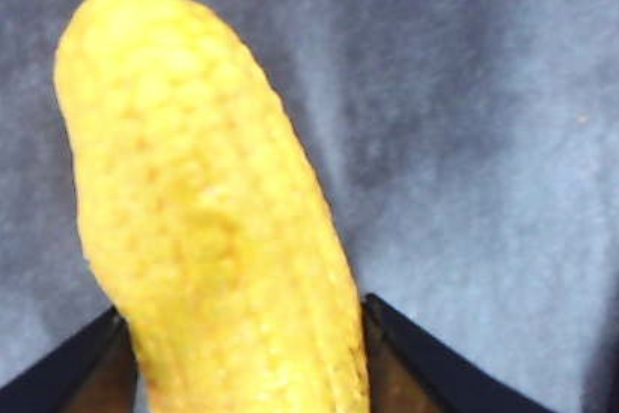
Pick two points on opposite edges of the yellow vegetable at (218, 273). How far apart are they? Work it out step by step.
Actual span ≈ 4.1 cm
Edges: (120, 311), (334, 229)
Span in pixels = √((334 − 120)² + (311 − 229)²) = 229 px
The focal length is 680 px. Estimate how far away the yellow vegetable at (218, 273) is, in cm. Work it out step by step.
Depth = focal length × actual span ÷ span in pixels = 680 × 4.1 ÷ 229 = 12.2 cm
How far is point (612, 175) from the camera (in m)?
0.15
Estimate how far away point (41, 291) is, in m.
0.15
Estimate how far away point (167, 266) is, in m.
0.11
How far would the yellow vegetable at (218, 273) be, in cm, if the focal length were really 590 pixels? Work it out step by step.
Depth = focal length × actual span ÷ span in pixels = 590 × 4.1 ÷ 229 = 10.6 cm
